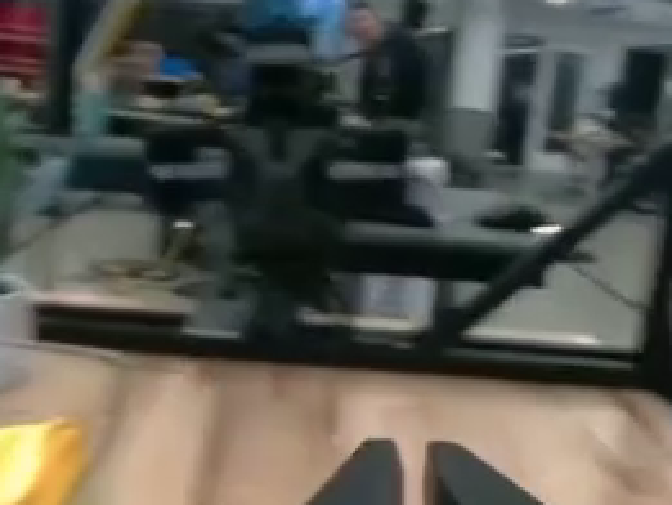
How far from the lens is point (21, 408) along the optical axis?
1.500ft

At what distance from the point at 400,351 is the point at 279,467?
0.562ft

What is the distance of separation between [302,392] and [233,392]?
0.042 meters

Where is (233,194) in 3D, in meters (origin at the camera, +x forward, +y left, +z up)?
(0.581, 0.071, 0.039)

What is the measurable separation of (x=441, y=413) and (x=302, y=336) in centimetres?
13.4

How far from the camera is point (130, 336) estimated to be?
564 mm

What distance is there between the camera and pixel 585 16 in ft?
10.410

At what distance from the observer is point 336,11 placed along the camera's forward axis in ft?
1.886

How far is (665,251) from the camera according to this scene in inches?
27.79

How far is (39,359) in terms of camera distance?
51.9 cm

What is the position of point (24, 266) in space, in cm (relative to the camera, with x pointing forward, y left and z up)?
(67.2, 25.1, -1.2)

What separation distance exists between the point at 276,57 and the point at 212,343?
0.628 feet

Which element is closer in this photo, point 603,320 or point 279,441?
point 279,441

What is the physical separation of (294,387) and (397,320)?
138 mm

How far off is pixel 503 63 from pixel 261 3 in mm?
2828

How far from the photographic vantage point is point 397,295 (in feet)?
2.185

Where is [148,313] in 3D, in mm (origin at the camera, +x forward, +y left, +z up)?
(600, 135, -44)

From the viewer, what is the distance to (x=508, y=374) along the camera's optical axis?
56.1 centimetres

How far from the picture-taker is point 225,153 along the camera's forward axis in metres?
0.572
